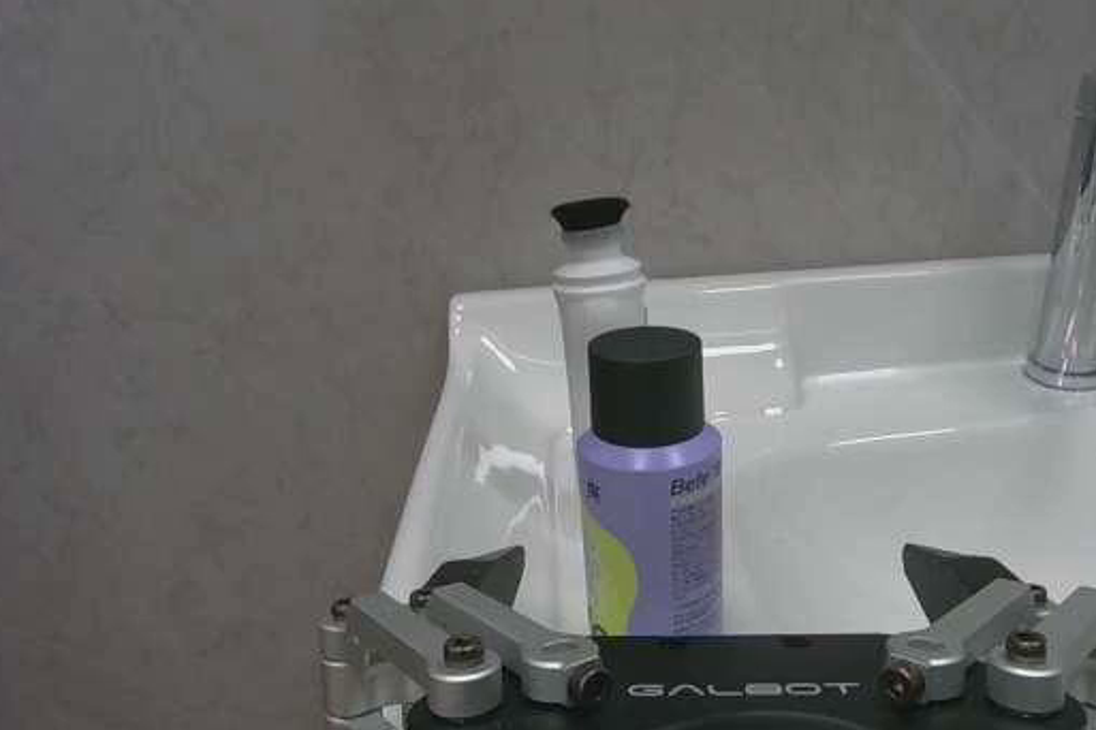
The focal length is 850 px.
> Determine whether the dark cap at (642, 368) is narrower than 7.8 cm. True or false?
true
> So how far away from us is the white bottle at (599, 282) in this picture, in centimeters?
34.2 cm
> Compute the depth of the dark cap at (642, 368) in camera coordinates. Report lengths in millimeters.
236 mm
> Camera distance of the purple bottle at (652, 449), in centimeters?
24.1 cm
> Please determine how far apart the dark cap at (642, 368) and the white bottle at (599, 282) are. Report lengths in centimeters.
11.4 cm
